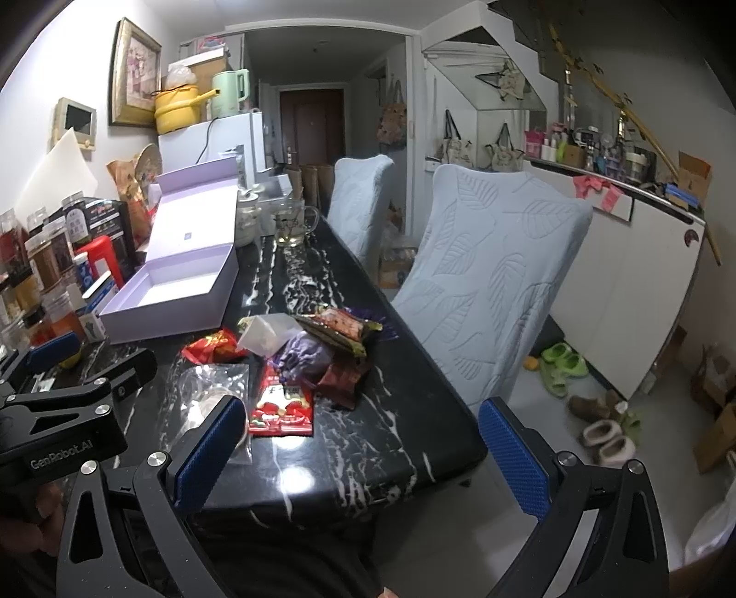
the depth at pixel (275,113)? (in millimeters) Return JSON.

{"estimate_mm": 3063}

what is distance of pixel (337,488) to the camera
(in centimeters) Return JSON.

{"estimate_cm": 19.3}

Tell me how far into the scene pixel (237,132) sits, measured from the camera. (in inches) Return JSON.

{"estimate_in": 38.7}

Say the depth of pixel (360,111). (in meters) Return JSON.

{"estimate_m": 3.033}

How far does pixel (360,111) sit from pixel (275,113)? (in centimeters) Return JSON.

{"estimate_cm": 118.0}

